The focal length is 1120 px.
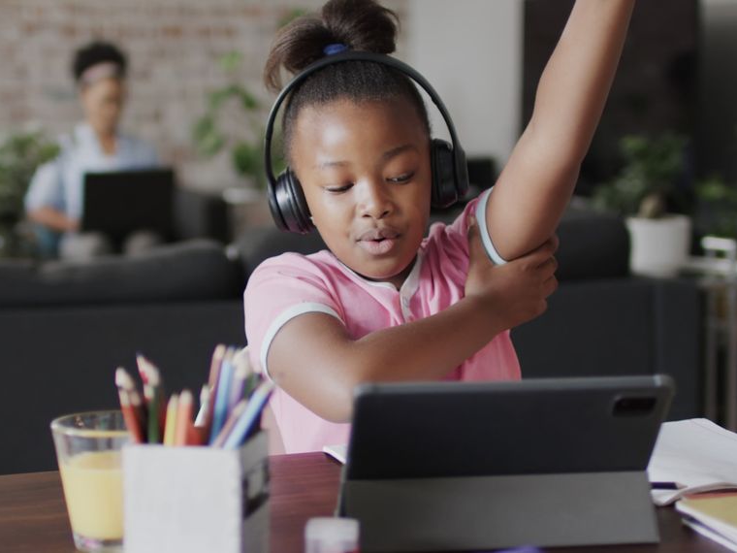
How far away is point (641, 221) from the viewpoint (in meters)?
3.01

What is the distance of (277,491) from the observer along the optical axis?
2.72 feet

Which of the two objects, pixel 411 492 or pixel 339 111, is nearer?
pixel 411 492

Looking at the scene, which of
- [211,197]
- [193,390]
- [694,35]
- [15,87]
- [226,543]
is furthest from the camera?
[15,87]

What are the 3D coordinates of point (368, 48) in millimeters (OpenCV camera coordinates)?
(0, -211, 1036)

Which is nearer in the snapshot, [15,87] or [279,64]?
[279,64]

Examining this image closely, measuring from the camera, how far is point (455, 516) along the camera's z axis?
2.29 feet

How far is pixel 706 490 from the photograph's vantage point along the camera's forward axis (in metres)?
0.81

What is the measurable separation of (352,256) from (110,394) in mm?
1103

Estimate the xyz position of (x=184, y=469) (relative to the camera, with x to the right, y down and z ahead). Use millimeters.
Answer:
(-99, 104, 603)

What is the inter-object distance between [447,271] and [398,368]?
0.24 meters

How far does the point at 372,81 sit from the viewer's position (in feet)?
3.26

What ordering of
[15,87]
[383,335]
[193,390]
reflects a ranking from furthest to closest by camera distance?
[15,87], [193,390], [383,335]

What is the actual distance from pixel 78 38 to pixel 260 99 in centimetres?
97

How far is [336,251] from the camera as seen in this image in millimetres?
1020

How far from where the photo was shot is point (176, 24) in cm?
576

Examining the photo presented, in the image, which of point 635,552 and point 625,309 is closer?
point 635,552

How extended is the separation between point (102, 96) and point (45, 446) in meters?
2.73

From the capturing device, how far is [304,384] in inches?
34.8

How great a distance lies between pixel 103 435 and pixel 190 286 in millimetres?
1346

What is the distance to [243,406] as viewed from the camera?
627 millimetres

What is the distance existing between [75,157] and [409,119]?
3788 mm

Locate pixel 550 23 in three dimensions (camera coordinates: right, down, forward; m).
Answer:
(0.66, -0.91, 4.05)
